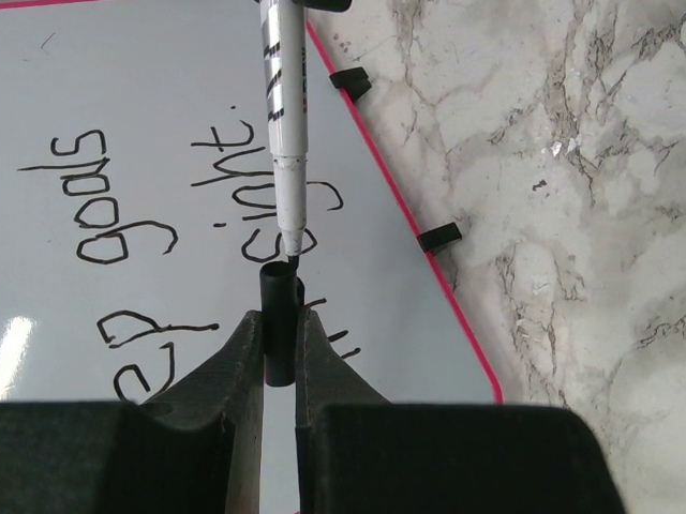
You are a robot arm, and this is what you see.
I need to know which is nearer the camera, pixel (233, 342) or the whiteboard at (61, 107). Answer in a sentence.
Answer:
The closer one is pixel (233, 342).
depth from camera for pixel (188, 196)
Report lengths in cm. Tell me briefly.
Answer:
About 31.1 cm.
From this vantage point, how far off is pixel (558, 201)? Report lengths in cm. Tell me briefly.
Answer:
31.9 cm or so.
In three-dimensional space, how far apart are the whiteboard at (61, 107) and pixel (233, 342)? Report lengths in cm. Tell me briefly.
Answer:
About 29.4 cm apart.
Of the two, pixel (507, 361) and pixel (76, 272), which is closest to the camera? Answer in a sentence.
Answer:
Pixel (76, 272) is nearer the lens.
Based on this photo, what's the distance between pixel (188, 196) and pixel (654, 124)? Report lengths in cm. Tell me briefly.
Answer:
Around 29.5 cm, point to point.
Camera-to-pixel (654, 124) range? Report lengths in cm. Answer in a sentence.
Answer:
That's 29.2 cm.
